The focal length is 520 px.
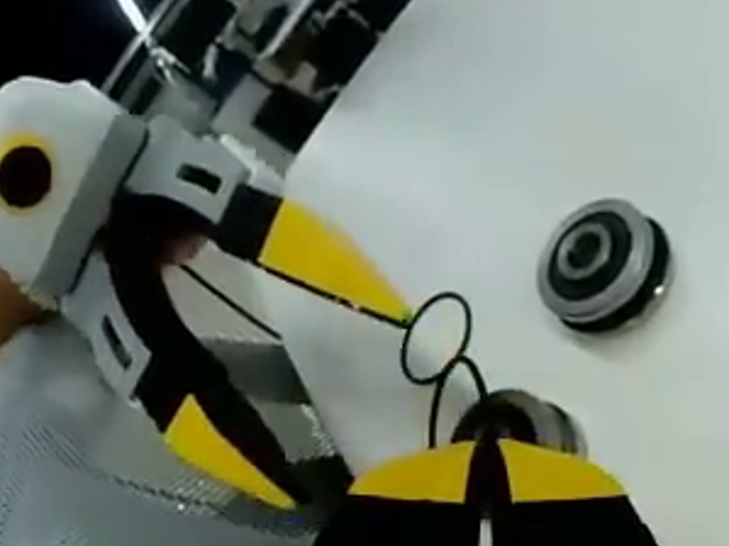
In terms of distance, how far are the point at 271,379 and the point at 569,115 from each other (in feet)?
0.87

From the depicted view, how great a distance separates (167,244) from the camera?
0.22 metres

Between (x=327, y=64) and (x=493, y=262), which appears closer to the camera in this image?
(x=493, y=262)

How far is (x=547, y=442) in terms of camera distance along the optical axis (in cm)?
13.1

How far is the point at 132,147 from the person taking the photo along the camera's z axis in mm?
183

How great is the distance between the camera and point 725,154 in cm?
13.6

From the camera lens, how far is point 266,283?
45.8 centimetres

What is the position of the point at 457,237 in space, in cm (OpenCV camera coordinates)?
(4.5, -1.7, 24.7)

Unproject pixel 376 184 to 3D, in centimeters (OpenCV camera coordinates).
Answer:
(0.8, -6.2, 36.2)

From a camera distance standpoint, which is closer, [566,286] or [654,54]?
[566,286]

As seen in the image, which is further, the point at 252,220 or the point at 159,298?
the point at 159,298

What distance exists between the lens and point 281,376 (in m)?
0.37

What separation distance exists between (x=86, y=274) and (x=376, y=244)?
6.96 inches

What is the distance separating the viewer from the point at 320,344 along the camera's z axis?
31.4cm

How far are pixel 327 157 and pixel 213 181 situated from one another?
0.33m

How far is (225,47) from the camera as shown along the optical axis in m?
3.19

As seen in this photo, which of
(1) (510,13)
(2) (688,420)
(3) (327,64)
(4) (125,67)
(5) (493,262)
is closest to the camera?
(2) (688,420)

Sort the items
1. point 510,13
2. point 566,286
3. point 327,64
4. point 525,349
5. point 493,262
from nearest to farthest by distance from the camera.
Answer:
point 566,286, point 525,349, point 493,262, point 510,13, point 327,64

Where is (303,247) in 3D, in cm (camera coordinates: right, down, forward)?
(-1.8, -0.7, 14.9)

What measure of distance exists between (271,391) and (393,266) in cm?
14.1

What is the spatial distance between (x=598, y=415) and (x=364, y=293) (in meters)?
0.08

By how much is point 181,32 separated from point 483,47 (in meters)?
3.28

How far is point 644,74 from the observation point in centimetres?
18.5
